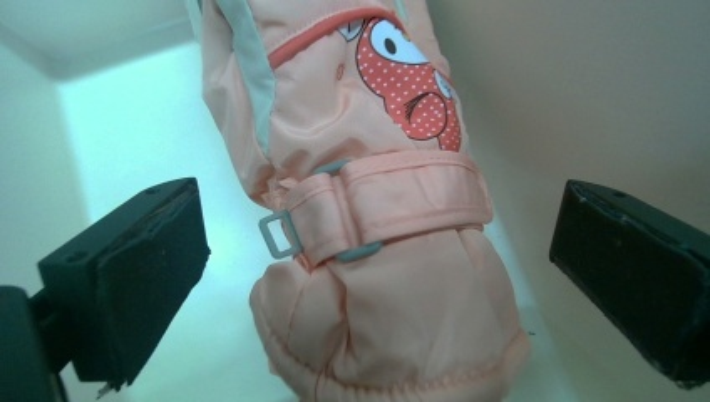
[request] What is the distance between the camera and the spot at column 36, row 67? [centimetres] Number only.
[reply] 19.0
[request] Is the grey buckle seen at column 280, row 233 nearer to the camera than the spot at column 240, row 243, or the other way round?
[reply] grey buckle seen at column 280, row 233
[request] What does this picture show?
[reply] A padded pink mitten-like item with a strap and a cartoon print lies in a pale container, between two dark gripper jaws.
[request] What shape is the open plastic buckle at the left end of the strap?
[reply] It is a rectangular loop.
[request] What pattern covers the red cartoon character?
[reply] White polka dots
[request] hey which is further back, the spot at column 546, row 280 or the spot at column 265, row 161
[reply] spot at column 546, row 280
